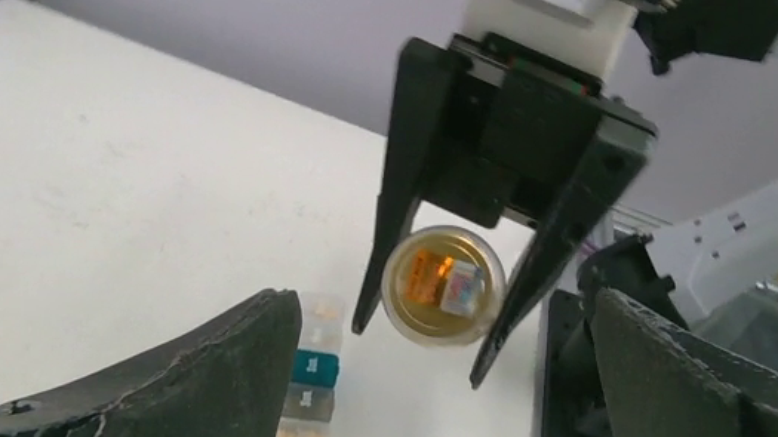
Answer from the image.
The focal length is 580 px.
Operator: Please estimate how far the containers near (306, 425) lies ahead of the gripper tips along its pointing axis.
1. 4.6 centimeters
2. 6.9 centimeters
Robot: 2
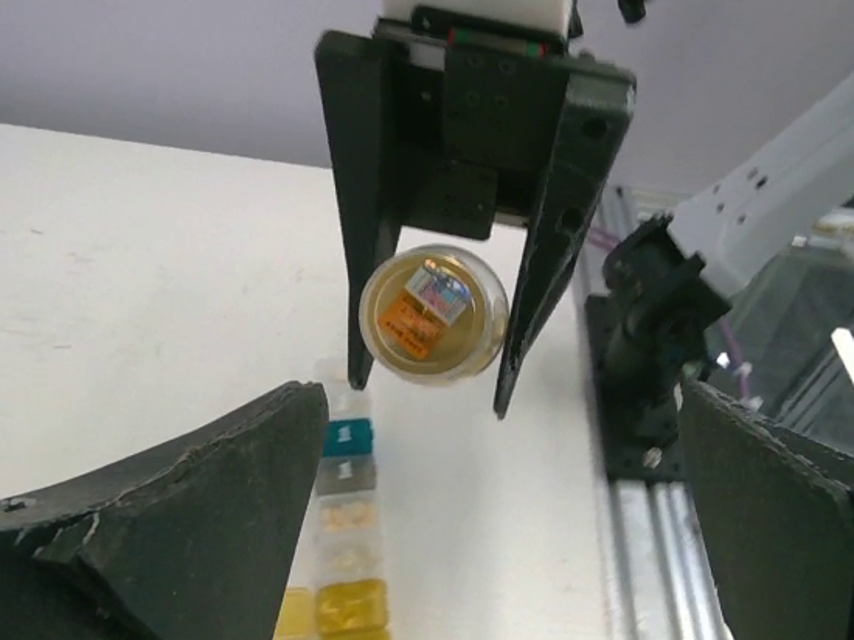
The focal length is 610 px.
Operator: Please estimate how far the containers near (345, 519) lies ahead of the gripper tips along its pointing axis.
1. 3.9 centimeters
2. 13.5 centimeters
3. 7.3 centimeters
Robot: 3
